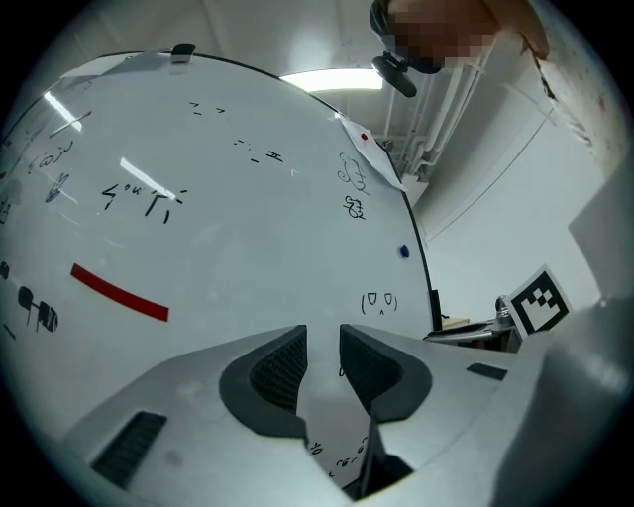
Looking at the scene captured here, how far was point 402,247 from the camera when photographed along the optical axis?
294 millimetres

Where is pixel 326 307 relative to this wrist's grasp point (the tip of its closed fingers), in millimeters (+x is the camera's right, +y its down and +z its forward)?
(0, 5, 46)

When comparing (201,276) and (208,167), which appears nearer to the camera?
(201,276)

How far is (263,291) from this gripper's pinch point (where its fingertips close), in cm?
6.2

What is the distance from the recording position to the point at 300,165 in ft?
0.66

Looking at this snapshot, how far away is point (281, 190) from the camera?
0.553 feet

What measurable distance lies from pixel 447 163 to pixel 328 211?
2.88 m

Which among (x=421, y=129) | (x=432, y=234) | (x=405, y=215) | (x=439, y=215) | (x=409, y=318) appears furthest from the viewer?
(x=432, y=234)

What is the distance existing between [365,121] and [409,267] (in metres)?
2.42

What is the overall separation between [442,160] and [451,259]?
5.370ft

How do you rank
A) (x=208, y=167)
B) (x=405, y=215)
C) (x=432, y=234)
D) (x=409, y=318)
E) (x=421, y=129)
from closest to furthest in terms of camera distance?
(x=208, y=167)
(x=409, y=318)
(x=405, y=215)
(x=421, y=129)
(x=432, y=234)

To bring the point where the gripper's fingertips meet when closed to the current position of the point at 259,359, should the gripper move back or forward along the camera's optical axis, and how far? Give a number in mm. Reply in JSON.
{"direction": "back", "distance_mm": 50}

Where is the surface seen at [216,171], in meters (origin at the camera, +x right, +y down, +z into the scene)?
(-0.108, -0.086, 0.128)

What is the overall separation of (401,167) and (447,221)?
1150 mm

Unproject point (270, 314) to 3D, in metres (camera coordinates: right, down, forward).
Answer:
(-0.042, 0.054, 0.122)

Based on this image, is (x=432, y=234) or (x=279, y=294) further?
(x=432, y=234)

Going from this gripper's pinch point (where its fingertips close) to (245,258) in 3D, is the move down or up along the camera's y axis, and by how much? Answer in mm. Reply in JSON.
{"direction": "up", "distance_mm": 48}

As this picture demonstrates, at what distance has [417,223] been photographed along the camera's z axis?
281.2cm

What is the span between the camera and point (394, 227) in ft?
1.03

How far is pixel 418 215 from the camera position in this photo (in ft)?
9.04

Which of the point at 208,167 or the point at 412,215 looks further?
the point at 412,215

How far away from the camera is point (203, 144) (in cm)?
12.5

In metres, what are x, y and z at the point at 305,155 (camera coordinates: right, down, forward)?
(-0.021, -0.156, 0.215)

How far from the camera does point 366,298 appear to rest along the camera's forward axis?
194 millimetres

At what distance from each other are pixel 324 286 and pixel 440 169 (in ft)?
10.01

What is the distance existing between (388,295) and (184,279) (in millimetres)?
260

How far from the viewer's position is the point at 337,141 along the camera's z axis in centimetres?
29.8
